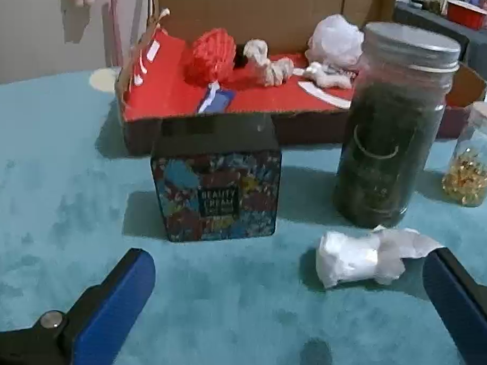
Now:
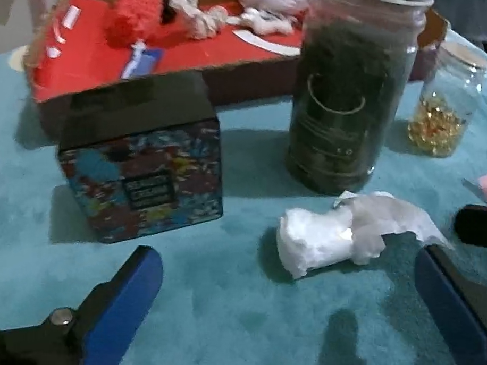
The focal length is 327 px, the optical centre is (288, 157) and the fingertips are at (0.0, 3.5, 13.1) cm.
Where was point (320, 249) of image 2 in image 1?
[350, 264]
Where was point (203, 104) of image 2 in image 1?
[271, 138]
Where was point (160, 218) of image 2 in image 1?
[222, 226]
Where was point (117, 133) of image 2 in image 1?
[201, 150]
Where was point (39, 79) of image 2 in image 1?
[128, 101]
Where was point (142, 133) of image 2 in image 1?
[221, 153]
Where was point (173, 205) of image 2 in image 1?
[235, 217]
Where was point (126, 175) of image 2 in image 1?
[203, 185]
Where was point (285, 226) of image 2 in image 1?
[324, 243]
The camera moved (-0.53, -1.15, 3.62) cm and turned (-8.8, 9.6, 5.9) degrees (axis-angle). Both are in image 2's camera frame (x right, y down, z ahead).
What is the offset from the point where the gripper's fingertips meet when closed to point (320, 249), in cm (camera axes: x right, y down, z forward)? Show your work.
Match in image 1: (350, 264)
Lens distortion: too large to triangulate
Depth by eye ≈ 13.9 cm
Right of the camera = (x - centre x) * depth / focal length = (320 - 288) * 13.9 / 327 = 1.4 cm
Down from the camera = (y - centre y) * depth / focal length = (249 - 157) * 13.9 / 327 = 3.9 cm
From the fingertips = (right, down, depth) - fingertips = (1.4, 3.9, 13.9) - (0.0, 3.5, 13.1) = (1.4, 0.4, 0.8) cm
Between the fingers? maybe
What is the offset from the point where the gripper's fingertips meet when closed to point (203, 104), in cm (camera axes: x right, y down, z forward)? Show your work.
Match in image 1: (271, 138)
Lens distortion: too large to triangulate
Depth by eye ≈ 12.9 cm
Right of the camera = (x - centre x) * depth / focal length = (203 - 288) * 12.9 / 327 = -3.4 cm
Down from the camera = (y - centre y) * depth / focal length = (104 - 157) * 12.9 / 327 = -2.1 cm
From the fingertips = (right, down, depth) - fingertips = (-3.4, -2.1, 12.9) - (0.0, 3.5, 13.1) = (-3.4, -5.6, -0.2) cm
Between the fingers? no
